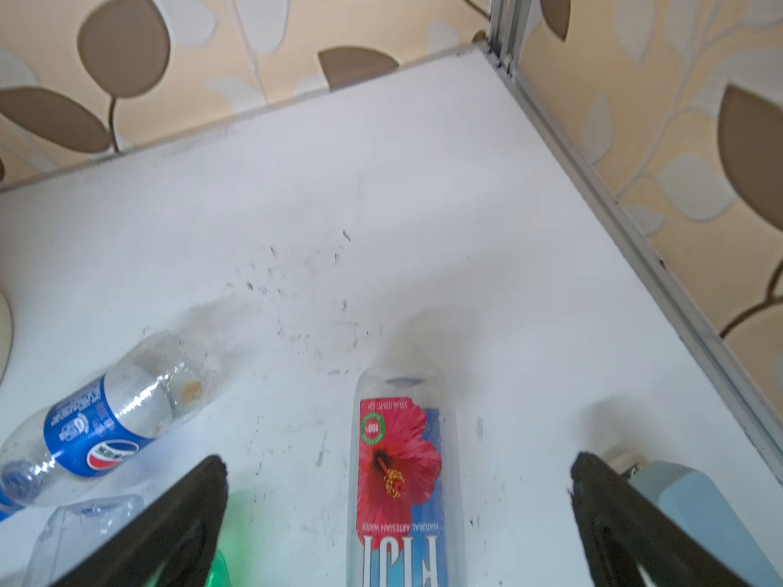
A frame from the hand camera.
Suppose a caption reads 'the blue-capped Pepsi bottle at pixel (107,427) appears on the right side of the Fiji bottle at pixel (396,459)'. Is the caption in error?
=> yes
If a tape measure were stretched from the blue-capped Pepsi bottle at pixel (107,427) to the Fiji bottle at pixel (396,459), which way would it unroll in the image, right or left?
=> right
